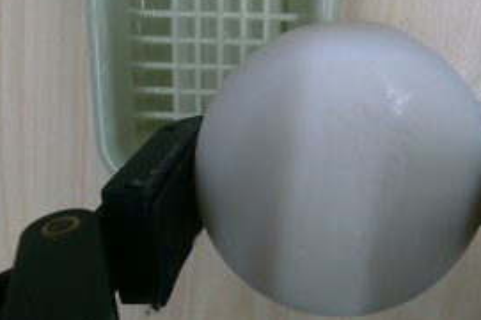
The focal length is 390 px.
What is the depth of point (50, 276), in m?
0.05
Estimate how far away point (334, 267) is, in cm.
7.7
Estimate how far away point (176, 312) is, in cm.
18.7
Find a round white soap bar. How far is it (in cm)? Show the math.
Location: (345, 166)
Edges: (238, 274), (446, 65)
Size in pixels = √((446 − 238)² + (274 − 65)²) = 295 px
Physical size ≈ 6.1 cm
Distance from the camera = focal length × physical size / size in pixels = 390 × 6.1 / 295 = 8.1 cm
